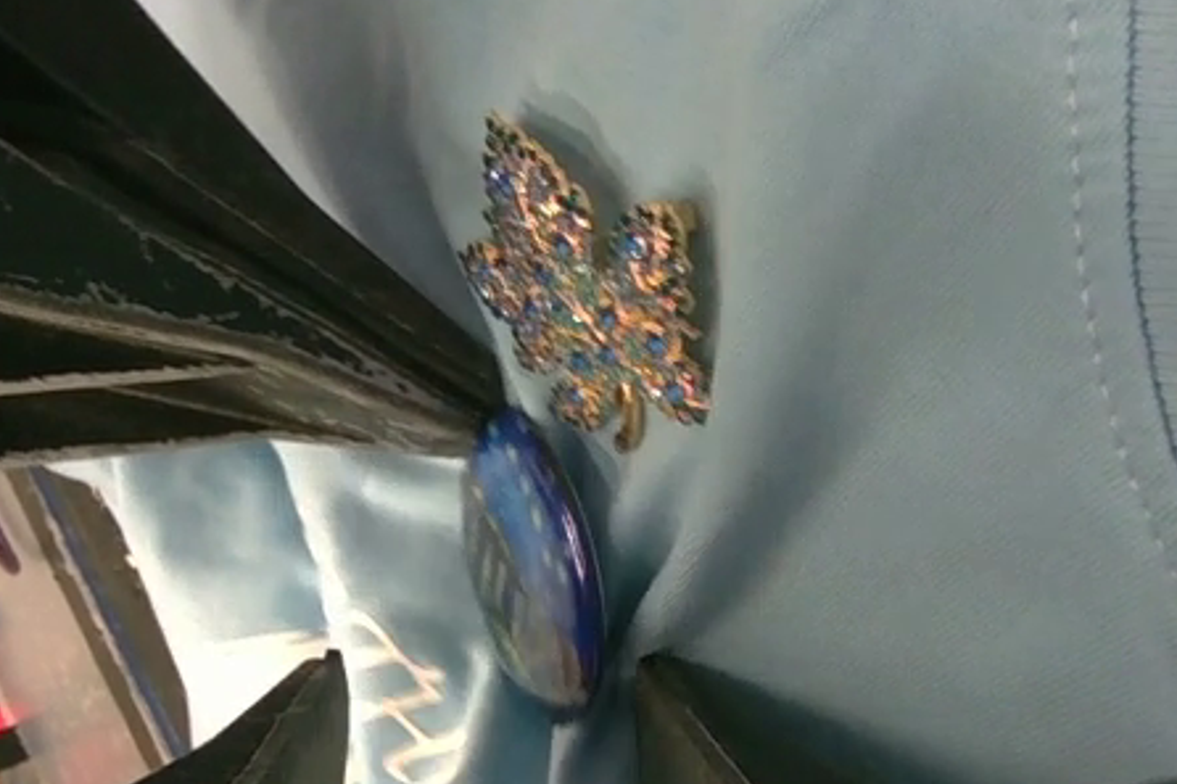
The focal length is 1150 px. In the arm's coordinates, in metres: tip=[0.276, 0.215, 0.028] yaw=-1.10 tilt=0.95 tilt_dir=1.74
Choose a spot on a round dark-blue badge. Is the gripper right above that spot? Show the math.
Round dark-blue badge: at (531, 553)
Where the gripper would land: (511, 666)
Gap right in the image ≈ 0.001 m
Gap up in the image ≈ 0.018 m
Image right, in the arm's axes = (cos(yaw), sin(yaw)) = (cos(-1.10), sin(-1.10)) = (0.454, -0.891)
Image up, in the arm's axes = (-sin(yaw), cos(yaw)) = (0.891, 0.454)
Move = gap right × image right + gap up × image up = 0.001 × (0.454, -0.891) + 0.018 × (0.891, 0.454) = (0.016, 0.007) m
New position = tip + move = (0.276, 0.215) + (0.016, 0.007) = (0.292, 0.222) m
Length of the move = √(0.016² + 0.007²) = 0.017 m
Lined up (within 0.02 m)? 0.017 < 0.02, so yes
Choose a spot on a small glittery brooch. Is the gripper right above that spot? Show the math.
Small glittery brooch: at (592, 299)
Where the gripper would land: (511, 666)
Gap right in the image ≈ 0.004 m
Gap up in the image ≈ 0.051 m
Image right, in the arm's axes = (cos(yaw), sin(yaw)) = (cos(-1.10), sin(-1.10)) = (0.454, -0.891)
Image up, in the arm's axes = (-sin(yaw), cos(yaw)) = (0.891, 0.454)
Move = gap right × image right + gap up × image up = 0.004 × (0.454, -0.891) + 0.051 × (0.891, 0.454) = (0.047, 0.020) m
New position = tip + move = (0.276, 0.215) + (0.047, 0.020) = (0.323, 0.235) m
Length of the move = √(0.047² + 0.020²) = 0.051 m
Lined up (within 0.02 m)? 0.051 ≥ 0.02, so no
